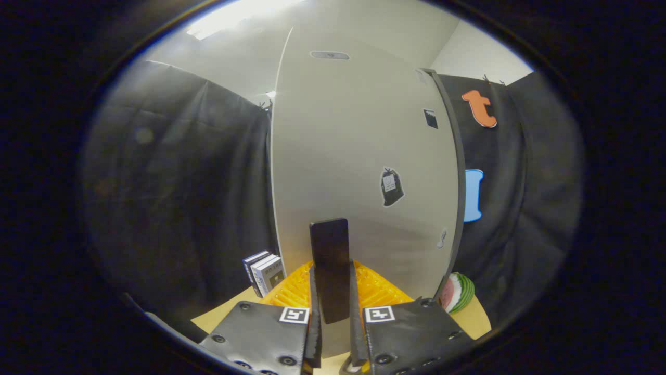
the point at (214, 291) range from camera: 50.4cm
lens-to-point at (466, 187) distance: 66.2cm
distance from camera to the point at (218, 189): 66.7cm
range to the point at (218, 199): 66.2cm
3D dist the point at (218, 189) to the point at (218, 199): 5.4cm
